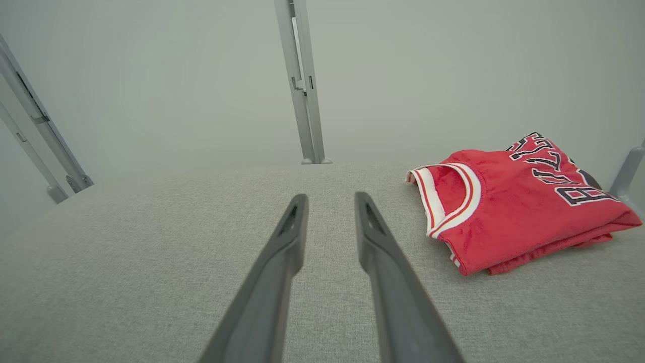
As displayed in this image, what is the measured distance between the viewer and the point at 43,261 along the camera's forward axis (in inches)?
13.77

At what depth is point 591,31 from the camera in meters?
0.54

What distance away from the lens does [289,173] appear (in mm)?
491

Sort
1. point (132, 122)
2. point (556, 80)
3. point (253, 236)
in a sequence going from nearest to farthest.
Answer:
point (253, 236) < point (556, 80) < point (132, 122)

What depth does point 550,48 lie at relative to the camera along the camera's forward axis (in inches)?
22.44

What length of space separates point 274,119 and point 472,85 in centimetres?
56.9

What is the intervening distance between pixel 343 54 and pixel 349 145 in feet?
0.86

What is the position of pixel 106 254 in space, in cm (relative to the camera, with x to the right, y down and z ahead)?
(-30.4, 10.5, 34.1)

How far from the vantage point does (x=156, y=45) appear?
72.8cm

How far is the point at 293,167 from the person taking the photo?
512 mm

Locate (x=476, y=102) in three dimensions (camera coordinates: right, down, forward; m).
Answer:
(0.417, -0.212, 0.660)

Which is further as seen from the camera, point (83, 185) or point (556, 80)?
point (83, 185)

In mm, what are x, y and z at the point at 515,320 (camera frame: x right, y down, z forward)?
(167, 121, 208)

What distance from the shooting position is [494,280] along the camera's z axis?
9.48 inches

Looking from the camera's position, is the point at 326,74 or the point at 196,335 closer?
the point at 196,335

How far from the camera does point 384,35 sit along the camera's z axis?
24.25 inches

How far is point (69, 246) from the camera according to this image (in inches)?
14.60

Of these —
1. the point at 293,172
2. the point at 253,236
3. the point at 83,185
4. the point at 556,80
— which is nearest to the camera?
the point at 253,236

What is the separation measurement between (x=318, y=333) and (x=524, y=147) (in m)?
0.36

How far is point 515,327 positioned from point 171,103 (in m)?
0.98

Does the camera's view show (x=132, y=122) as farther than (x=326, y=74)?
Yes

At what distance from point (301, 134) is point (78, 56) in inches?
30.79

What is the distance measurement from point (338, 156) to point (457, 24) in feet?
1.52
